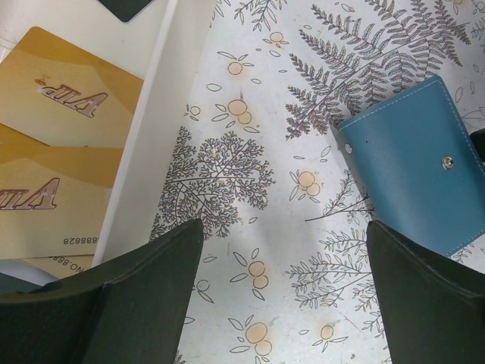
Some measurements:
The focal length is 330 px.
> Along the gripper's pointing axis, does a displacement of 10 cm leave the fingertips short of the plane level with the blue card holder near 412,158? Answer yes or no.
no
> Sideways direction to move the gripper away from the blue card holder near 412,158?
left
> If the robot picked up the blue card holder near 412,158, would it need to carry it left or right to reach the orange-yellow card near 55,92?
left
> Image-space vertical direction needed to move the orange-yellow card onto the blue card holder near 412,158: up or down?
down
